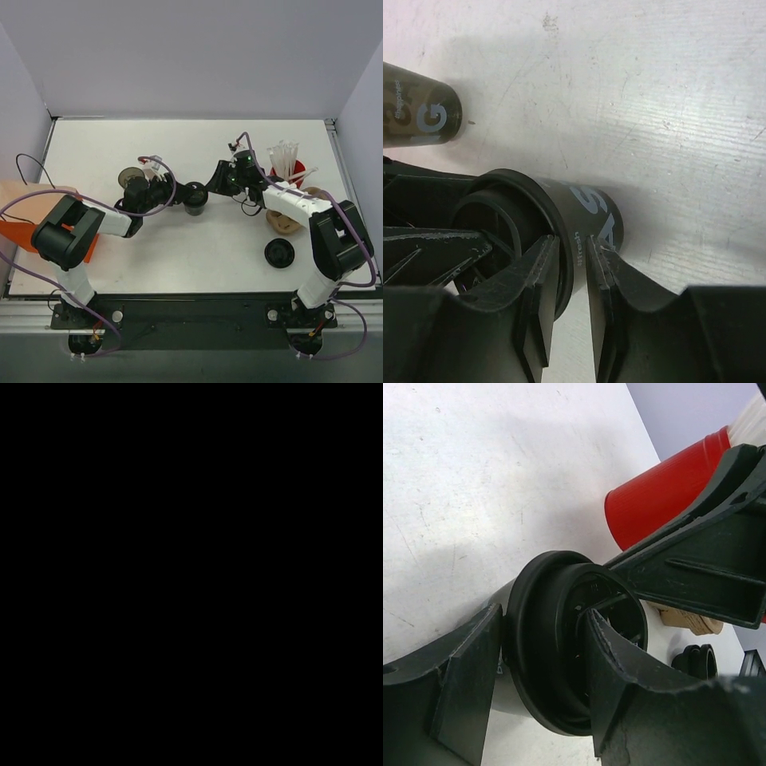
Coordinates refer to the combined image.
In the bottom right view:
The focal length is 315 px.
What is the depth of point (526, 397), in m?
0.344
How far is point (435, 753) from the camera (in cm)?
7.4
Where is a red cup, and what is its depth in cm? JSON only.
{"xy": [665, 487], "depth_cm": 34.8}
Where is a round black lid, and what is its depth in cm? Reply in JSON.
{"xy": [544, 654], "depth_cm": 13.0}
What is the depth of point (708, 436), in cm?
32.6
